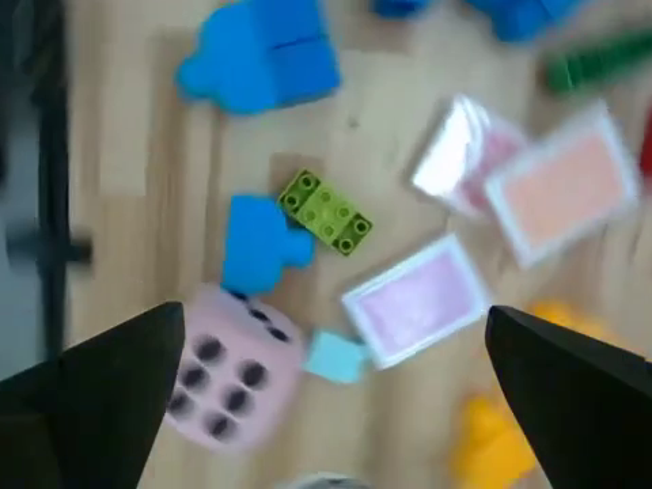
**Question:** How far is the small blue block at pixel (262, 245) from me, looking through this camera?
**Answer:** approx. 11.4 inches

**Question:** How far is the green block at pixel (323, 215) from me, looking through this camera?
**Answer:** approx. 11.8 inches

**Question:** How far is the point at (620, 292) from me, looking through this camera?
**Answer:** approx. 14.0 inches

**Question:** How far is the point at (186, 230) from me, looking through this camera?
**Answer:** approx. 12.2 inches

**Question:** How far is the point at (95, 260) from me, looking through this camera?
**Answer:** approx. 12.0 inches

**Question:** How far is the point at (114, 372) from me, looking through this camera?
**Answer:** approx. 2.8 inches

